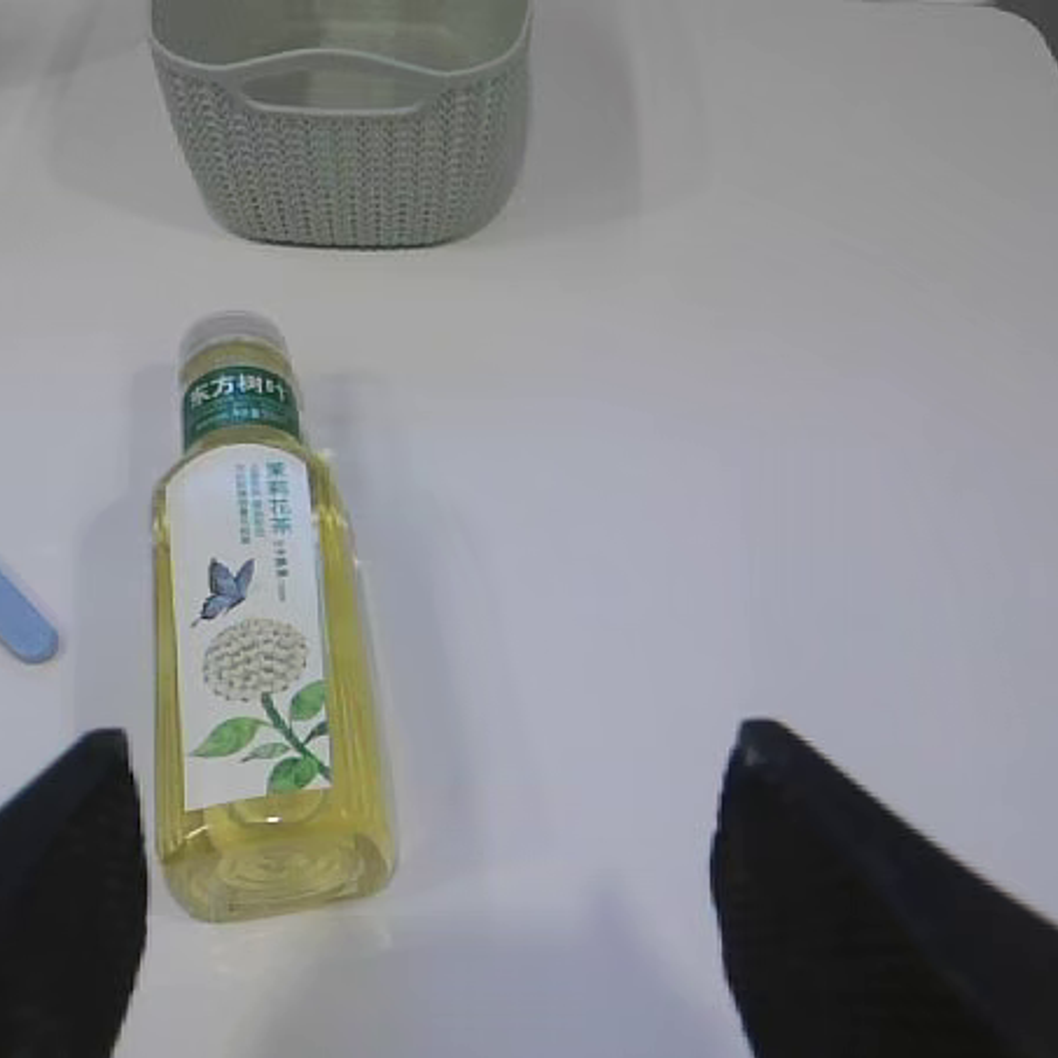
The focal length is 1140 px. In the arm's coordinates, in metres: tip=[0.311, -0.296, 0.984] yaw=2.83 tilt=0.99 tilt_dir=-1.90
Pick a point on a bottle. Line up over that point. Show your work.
Bottle: pixel (262, 631)
Going straight down, the gripper lands at: (385, 1054)
Error right in the picture ~ -0.035 m
Error up in the picture ~ 0.099 m
Picture right, in the arm's axes = (cos(yaw), sin(yaw)) = (cos(2.83), sin(2.83)) = (-0.952, 0.307)
Picture up, in the arm's axes = (-sin(yaw), cos(yaw)) = (-0.307, -0.952)
Move = error right * picture right + error up * picture up = -0.035 * (-0.952, 0.307) + 0.099 * (-0.307, -0.952) = (0.003, -0.105) m
Goal = tip + move = (0.311, -0.296) + (0.003, -0.105) = (0.314, -0.401) m
Length of the move = sqrt(0.003**2 + (-0.105)**2) = 0.105 m
Already lined up (within 0.02 m)? 0.105 >= 0.02, so no
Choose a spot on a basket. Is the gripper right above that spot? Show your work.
Basket: pixel (339, 108)
Going straight down, the gripper lands at: (385, 1054)
Error right in the picture ~ -0.020 m
Error up in the picture ~ 0.321 m
Picture right, in the arm's axes = (cos(yaw), sin(yaw)) = (cos(2.83), sin(2.83)) = (-0.952, 0.307)
Picture up, in the arm's axes = (-sin(yaw), cos(yaw)) = (-0.307, -0.952)
Move = error right * picture right + error up * picture up = -0.020 * (-0.952, 0.307) + 0.321 * (-0.307, -0.952) = (-0.080, -0.312) m
Goal = tip + move = (0.311, -0.296) + (-0.080, -0.312) = (0.231, -0.608) m
Length of the move = sqrt((-0.080)**2 + (-0.312)**2) = 0.322 m
Lined up (within 0.02 m)? 0.322 >= 0.02, so no
